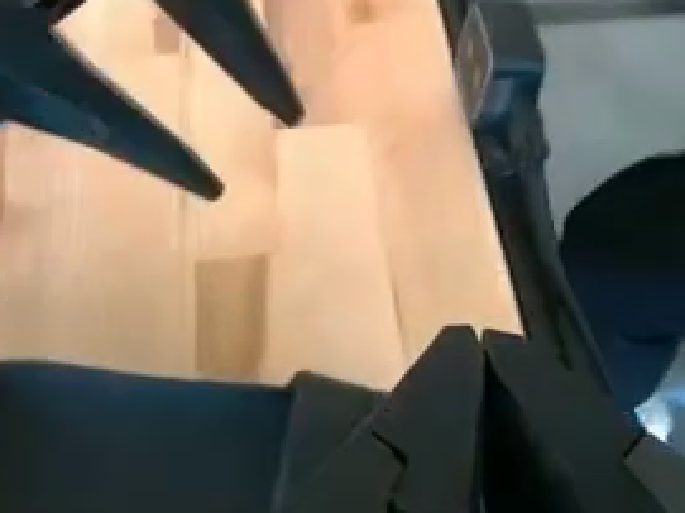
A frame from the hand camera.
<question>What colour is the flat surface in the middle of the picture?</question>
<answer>Light tan</answer>
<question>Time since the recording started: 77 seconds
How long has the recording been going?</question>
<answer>It has been going for 77 seconds.</answer>
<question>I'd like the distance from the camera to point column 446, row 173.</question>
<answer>about 0.383 m</answer>
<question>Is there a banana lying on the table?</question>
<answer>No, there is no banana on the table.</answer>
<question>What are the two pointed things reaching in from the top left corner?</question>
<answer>They look like the dark, tapered fingers of a gripper.</answer>
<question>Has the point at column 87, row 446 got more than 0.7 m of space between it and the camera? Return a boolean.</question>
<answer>false</answer>
